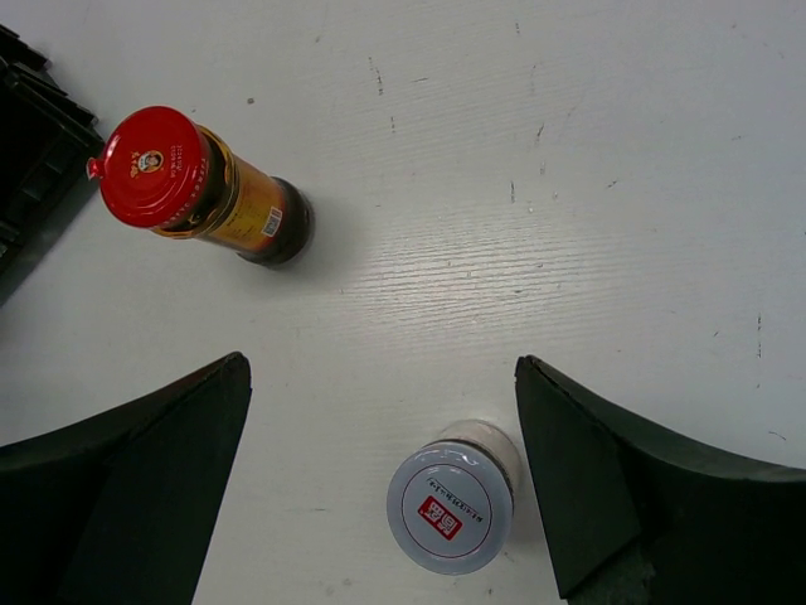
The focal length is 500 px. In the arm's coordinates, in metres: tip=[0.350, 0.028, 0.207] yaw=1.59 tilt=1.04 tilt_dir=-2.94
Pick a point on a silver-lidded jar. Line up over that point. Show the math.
Silver-lidded jar: at (450, 511)
Spot straight below the gripper: (477, 370)
Gap right in the picture ~ 0.001 m
Gap up in the picture ~ -0.068 m
Picture right, in the arm's axes = (cos(yaw), sin(yaw)) = (cos(1.59), sin(1.59)) = (-0.019, 1.000)
Picture up, in the arm's axes = (-sin(yaw), cos(yaw)) = (-1.000, -0.019)
Move = gap right * picture right + gap up * picture up = 0.001 * (-0.019, 1.000) + (-0.068) * (-1.000, -0.019) = (0.068, 0.002) m
Target = tip + move = (0.350, 0.028) + (0.068, 0.002) = (0.418, 0.030) m
Distance to move = sqrt(0.068**2 + 0.002**2) = 0.068 m
Lined up to begin with (within 0.02 m)? 0.068 >= 0.02, so no
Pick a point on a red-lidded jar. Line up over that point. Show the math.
Red-lidded jar: at (159, 167)
Spot straight below the gripper: (477, 370)
Gap right in the picture ~ -0.142 m
Gap up in the picture ~ 0.102 m
Picture right, in the arm's axes = (cos(yaw), sin(yaw)) = (cos(1.59), sin(1.59)) = (-0.019, 1.000)
Picture up, in the arm's axes = (-sin(yaw), cos(yaw)) = (-1.000, -0.019)
Move = gap right * picture right + gap up * picture up = -0.142 * (-0.019, 1.000) + 0.102 * (-1.000, -0.019) = (-0.099, -0.144) m
Target = tip + move = (0.350, 0.028) + (-0.099, -0.144) = (0.251, -0.116) m
Distance to move = sqrt((-0.099)**2 + (-0.144)**2) = 0.175 m
Lined up to begin with (within 0.02 m)? 0.175 >= 0.02, so no
